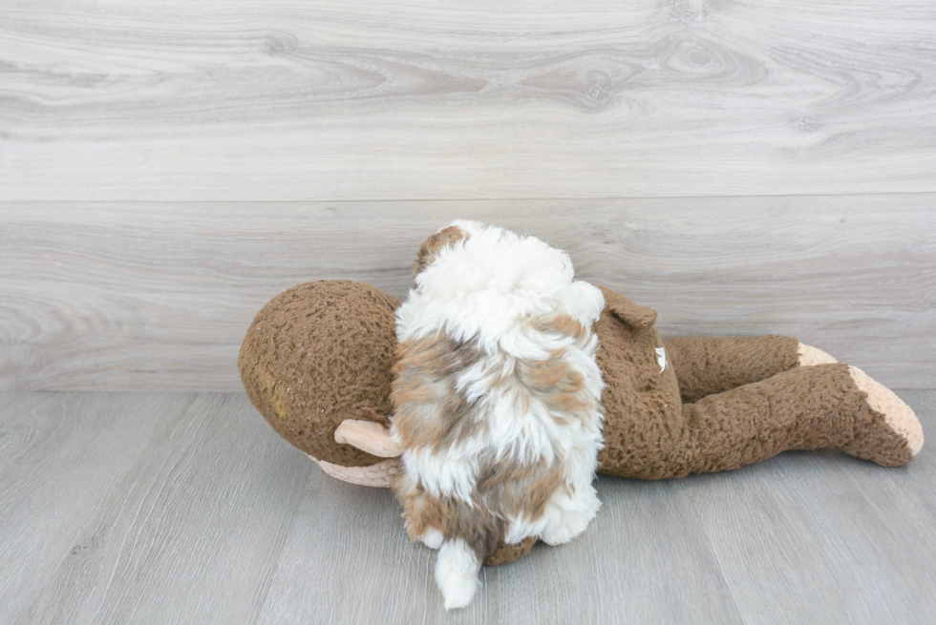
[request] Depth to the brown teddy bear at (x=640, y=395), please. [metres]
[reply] The camera is 0.653 metres from the brown teddy bear at (x=640, y=395).
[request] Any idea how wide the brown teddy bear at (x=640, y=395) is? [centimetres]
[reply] About 23.1 centimetres.
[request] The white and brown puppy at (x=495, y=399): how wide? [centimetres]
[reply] Looks like 14.7 centimetres.
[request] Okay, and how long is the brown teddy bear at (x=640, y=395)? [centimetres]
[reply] I'd guess 54.8 centimetres.
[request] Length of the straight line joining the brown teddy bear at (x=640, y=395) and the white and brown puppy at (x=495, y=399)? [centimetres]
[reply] About 14.9 centimetres, straight-line.
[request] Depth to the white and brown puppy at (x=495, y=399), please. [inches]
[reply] Somewhere near 22.3 inches.
